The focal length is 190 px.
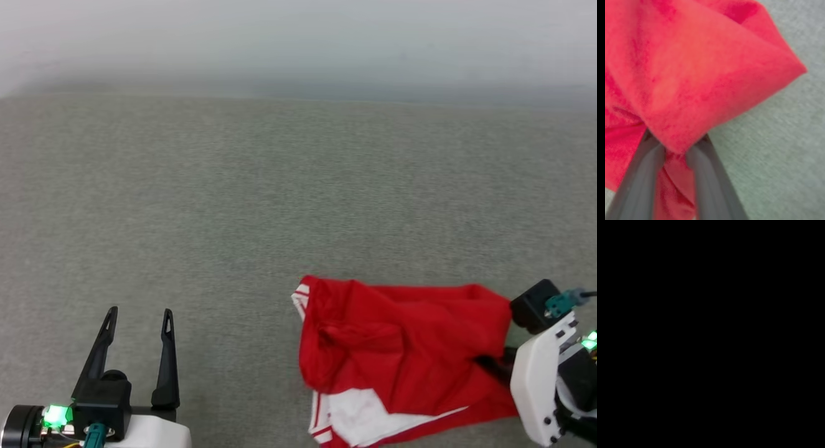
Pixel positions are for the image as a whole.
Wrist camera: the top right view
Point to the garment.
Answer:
(620, 61)

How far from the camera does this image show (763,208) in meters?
0.121

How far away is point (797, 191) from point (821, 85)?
6.5 centimetres

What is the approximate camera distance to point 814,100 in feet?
0.418

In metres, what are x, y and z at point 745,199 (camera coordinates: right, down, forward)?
(0.017, 0.053, 0.121)

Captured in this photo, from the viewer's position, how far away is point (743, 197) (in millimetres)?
121

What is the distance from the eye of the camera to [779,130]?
0.124 meters

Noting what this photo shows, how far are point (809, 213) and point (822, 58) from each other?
93mm

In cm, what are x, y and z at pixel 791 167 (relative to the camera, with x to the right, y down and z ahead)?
(4.4, 3.3, 12.4)

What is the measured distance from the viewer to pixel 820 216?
0.408 ft

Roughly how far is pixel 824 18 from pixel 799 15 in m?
0.016

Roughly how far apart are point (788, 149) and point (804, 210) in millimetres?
36

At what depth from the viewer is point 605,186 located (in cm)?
11.3

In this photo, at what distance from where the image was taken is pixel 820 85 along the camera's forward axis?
129 millimetres

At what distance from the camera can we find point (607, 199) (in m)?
0.117
